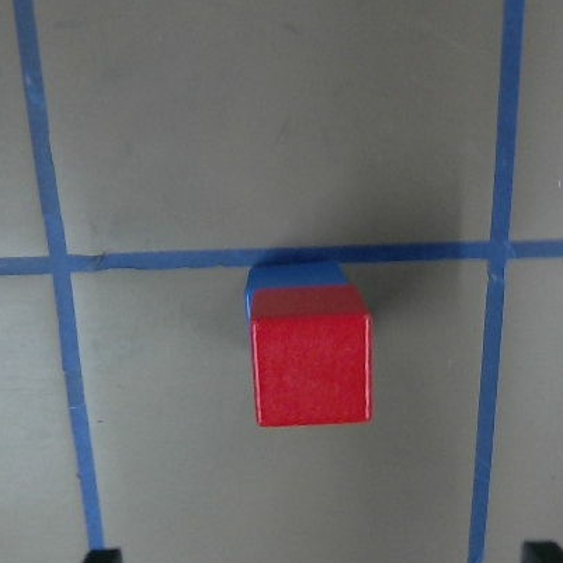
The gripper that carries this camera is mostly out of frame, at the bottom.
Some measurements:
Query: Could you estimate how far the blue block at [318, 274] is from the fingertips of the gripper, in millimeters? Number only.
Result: 186
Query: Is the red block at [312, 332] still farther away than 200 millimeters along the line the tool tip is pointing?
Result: No
